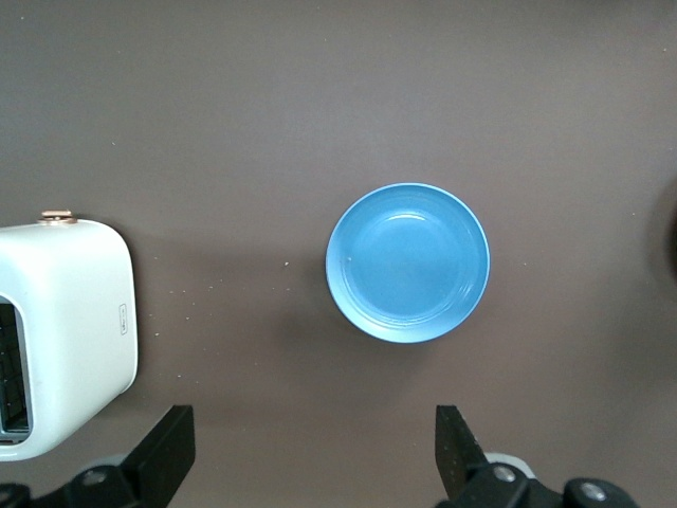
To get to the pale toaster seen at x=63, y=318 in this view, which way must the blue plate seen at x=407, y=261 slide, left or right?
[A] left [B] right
A

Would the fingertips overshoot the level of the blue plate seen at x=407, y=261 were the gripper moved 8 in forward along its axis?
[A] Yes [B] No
B

